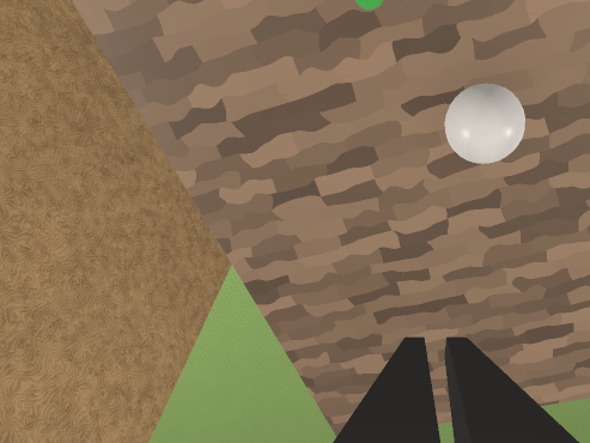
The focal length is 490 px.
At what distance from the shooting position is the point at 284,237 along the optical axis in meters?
0.447

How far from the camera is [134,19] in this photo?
1.206 feet

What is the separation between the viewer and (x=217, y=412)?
171.8 centimetres

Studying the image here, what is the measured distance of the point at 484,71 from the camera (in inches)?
13.23

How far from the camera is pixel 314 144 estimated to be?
0.392 m

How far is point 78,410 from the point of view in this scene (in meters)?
0.674

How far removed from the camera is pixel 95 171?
0.816 metres

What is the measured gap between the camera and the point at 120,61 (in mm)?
387
